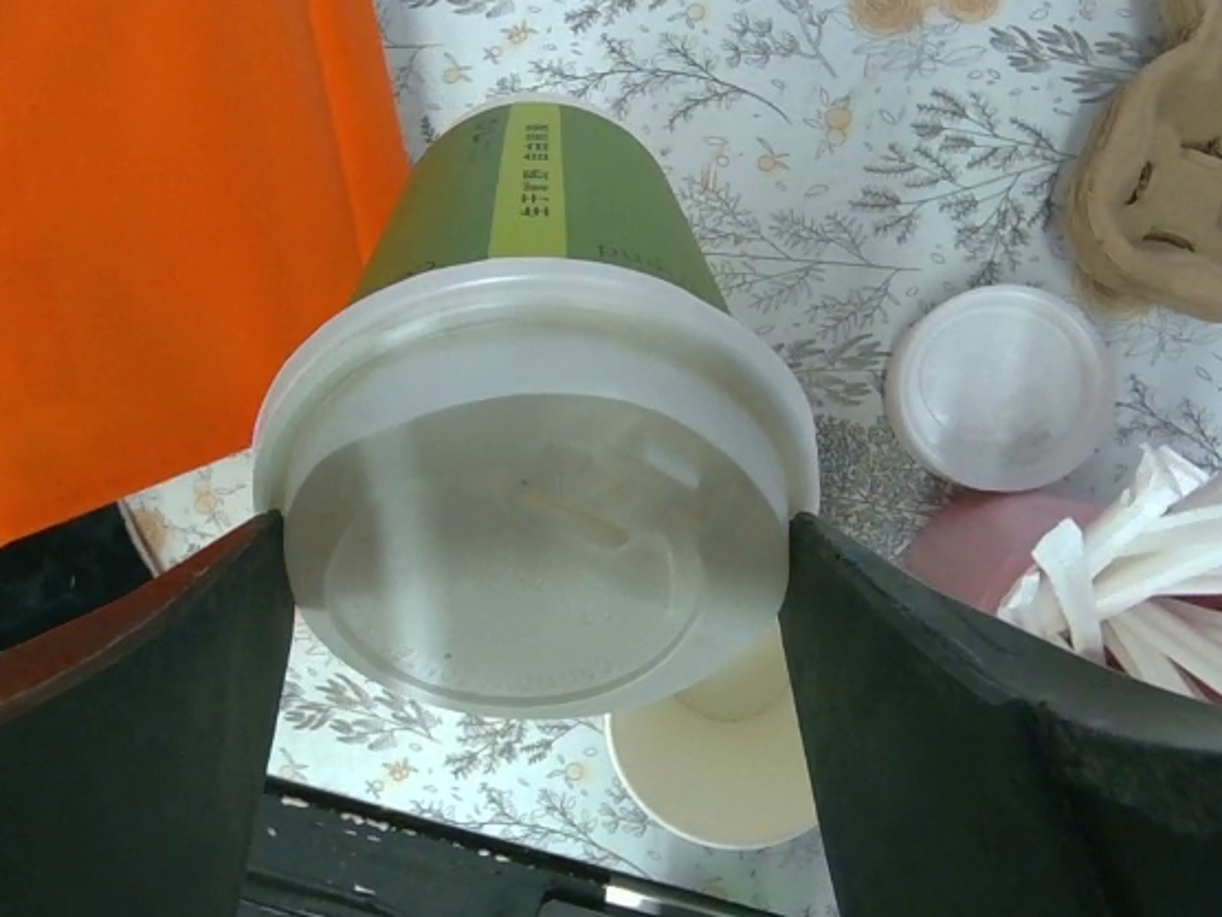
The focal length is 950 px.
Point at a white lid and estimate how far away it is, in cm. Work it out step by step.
Pixel: (1001, 370)
Endpoints: (886, 389), (1113, 389)
Span in the image = 1113 − 886 = 227 px
Real span ≈ 9.7 cm
Distance from the camera = focal length × real span ÷ span in the image = 950 × 9.7 ÷ 227 = 40.6 cm
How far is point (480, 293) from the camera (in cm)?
12.6
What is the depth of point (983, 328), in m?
0.434
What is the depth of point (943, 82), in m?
0.478
